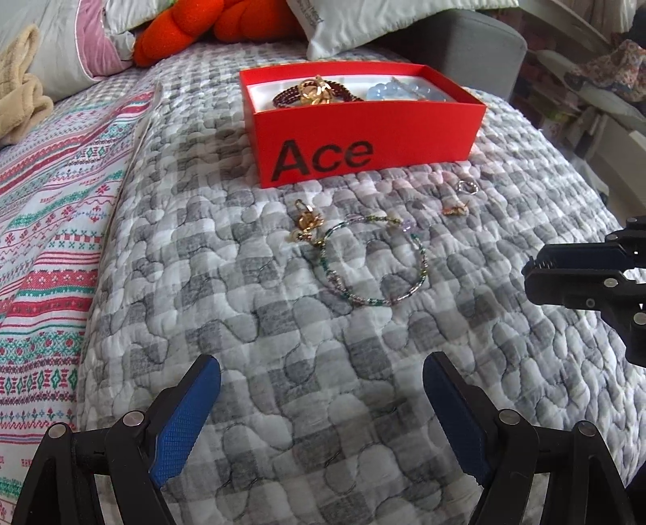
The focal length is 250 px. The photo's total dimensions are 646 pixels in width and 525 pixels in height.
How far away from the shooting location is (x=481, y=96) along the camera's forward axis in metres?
0.347

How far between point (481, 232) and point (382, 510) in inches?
6.96

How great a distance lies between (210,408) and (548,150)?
1.436ft

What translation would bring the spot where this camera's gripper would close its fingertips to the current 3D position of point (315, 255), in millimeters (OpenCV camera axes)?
(-4, -44, 34)

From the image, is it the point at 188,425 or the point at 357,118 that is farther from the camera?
the point at 357,118

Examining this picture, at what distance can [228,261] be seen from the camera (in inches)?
6.26

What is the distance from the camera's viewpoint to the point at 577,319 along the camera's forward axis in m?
0.144

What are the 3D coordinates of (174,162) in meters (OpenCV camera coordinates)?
(-0.125, -0.091, 0.216)

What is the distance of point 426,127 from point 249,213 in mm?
142

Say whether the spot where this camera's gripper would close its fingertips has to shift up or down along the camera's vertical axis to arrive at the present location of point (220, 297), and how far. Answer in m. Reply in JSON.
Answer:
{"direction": "up", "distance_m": 0.022}

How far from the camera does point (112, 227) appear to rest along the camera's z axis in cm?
19.7

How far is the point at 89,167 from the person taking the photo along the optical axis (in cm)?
29.0

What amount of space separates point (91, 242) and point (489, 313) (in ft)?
1.094

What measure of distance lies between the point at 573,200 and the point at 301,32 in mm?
604

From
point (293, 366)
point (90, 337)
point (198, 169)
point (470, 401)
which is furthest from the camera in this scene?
point (198, 169)

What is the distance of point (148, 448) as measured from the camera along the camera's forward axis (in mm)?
60

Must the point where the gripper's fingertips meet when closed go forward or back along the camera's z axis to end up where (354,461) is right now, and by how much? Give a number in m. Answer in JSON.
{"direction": "back", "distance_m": 0.027}

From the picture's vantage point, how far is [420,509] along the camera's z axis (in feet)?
0.294

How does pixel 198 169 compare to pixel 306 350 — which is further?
pixel 198 169

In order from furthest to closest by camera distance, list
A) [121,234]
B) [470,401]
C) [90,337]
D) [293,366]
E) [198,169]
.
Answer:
[198,169]
[121,234]
[90,337]
[293,366]
[470,401]

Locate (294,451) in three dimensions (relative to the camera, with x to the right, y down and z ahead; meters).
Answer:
(-0.012, 0.073, 0.105)

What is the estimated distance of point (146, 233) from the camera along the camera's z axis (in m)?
0.174

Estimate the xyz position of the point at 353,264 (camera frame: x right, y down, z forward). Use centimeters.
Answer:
(1.6, -0.4, 16.2)

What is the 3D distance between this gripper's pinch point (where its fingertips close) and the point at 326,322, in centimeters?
1.4

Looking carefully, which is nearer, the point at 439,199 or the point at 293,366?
the point at 293,366

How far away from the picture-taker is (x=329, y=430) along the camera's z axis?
111mm

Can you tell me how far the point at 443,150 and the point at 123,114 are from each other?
16.87 inches
